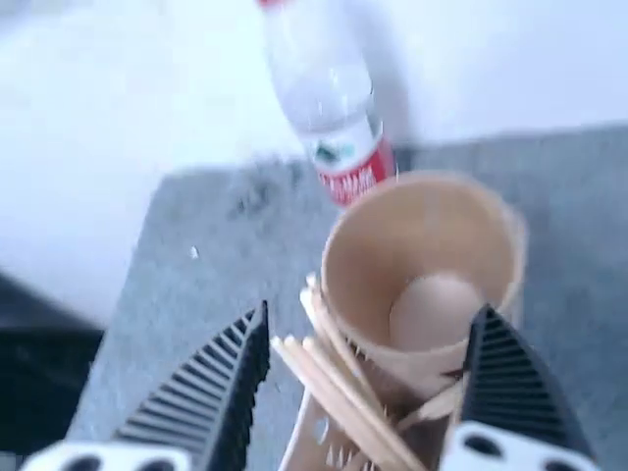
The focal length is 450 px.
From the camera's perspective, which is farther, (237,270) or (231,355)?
(237,270)

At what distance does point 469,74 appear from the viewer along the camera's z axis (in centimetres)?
32.1

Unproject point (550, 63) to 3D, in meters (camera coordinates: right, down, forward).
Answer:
(0.168, -0.113, 0.303)

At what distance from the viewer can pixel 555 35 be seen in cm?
28.7

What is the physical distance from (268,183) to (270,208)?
27 mm

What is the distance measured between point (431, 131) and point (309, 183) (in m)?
0.111

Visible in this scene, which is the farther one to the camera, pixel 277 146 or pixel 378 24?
pixel 277 146

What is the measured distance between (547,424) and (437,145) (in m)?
0.299

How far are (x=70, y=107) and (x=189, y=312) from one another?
24.0 centimetres

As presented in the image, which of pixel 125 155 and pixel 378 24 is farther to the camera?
pixel 125 155

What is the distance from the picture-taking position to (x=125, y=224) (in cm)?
59.3

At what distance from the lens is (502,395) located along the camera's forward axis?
0.287 feet

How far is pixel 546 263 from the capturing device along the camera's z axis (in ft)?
0.971

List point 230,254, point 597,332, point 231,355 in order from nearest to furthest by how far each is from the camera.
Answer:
point 231,355 → point 597,332 → point 230,254

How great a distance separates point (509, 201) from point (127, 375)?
0.318 m

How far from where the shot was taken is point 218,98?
1.278 feet

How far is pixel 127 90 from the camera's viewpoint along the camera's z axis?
403mm

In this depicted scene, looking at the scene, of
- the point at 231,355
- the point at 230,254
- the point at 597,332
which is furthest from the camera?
the point at 230,254

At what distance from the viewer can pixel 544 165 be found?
32.6cm

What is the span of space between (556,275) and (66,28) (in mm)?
410

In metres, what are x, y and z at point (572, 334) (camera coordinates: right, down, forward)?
(0.165, 0.064, 0.274)

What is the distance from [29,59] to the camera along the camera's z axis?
15.53 inches

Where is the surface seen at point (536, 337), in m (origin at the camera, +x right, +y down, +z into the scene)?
(0.145, 0.067, 0.278)
